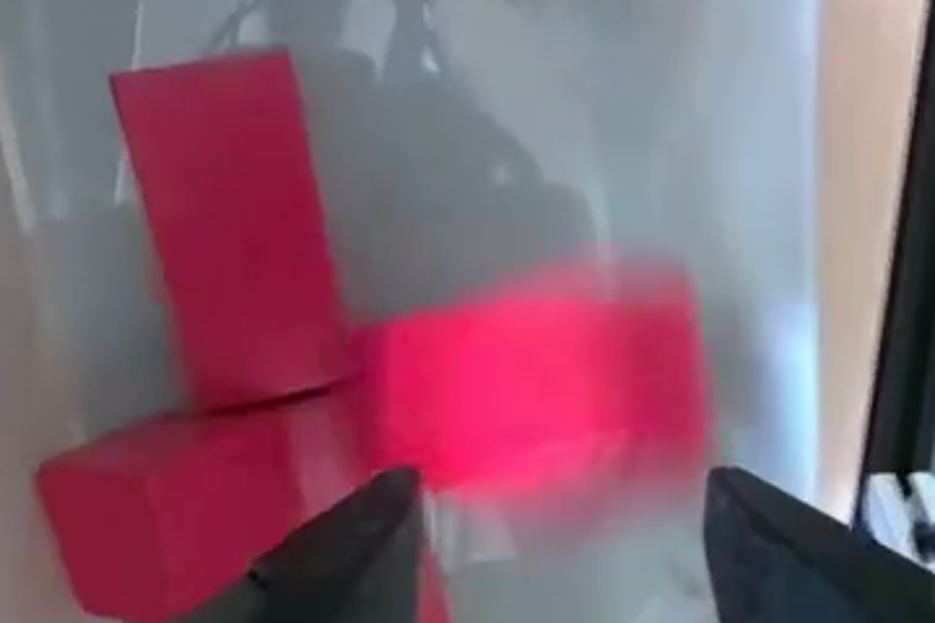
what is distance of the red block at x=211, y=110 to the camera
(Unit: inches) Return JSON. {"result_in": 5.8}
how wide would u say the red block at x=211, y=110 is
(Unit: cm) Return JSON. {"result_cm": 3.0}
